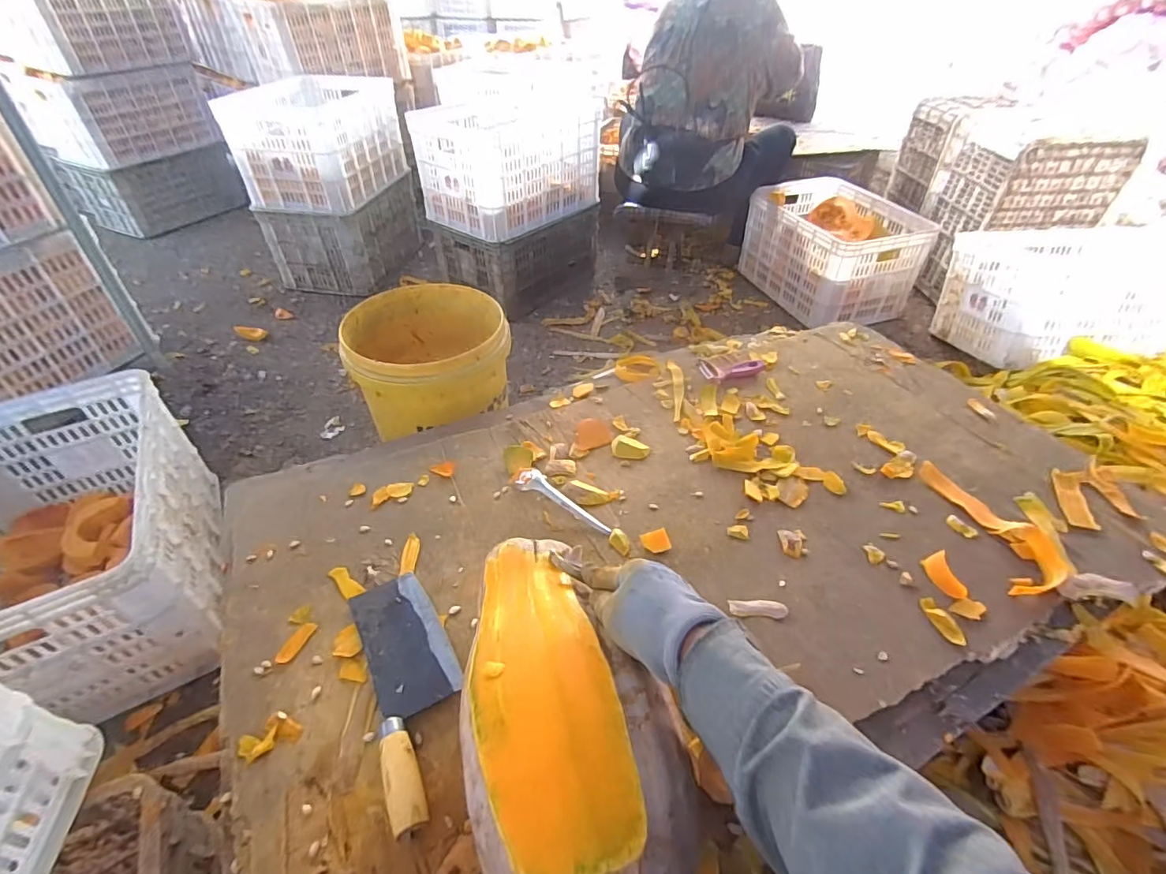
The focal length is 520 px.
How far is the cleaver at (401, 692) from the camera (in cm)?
54.5
